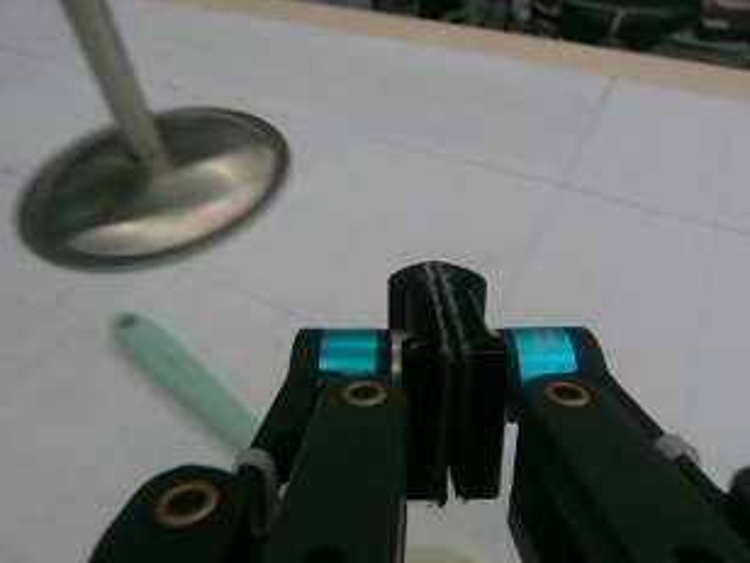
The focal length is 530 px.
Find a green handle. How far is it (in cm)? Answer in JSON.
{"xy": [152, 347], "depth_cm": 21.2}
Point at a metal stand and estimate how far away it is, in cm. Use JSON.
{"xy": [157, 184], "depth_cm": 27.1}
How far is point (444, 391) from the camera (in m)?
0.08
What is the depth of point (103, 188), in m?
0.28
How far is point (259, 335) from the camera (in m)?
0.21
